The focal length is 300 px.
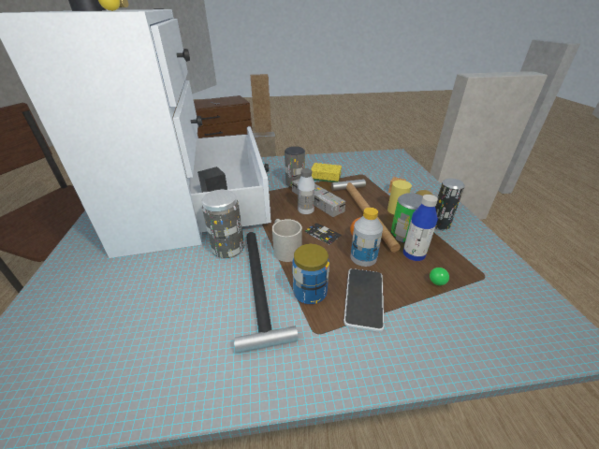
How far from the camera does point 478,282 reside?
2.192ft

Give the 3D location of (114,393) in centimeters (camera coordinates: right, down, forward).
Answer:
(-29.2, 26.7, 48.0)

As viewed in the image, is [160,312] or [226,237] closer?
[160,312]

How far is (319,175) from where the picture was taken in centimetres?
104.2

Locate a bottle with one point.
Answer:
(421, 229)

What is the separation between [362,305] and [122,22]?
65.0 centimetres

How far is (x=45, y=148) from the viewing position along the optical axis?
1361mm

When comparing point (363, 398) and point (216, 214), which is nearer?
point (363, 398)

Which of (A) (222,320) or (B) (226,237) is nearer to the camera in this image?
(A) (222,320)

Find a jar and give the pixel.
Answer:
[223,223]

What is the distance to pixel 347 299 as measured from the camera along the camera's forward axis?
61.8cm

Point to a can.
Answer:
(447, 202)

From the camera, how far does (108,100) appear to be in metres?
0.55

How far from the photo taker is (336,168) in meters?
1.05

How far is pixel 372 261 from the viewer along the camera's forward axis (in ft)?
2.31

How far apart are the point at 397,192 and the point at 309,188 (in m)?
0.24

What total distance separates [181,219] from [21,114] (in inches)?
44.12

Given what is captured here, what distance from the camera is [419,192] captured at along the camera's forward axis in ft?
2.89

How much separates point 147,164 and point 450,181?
71.2cm

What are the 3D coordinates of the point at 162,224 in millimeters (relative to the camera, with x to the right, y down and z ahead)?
(-324, 1, 718)
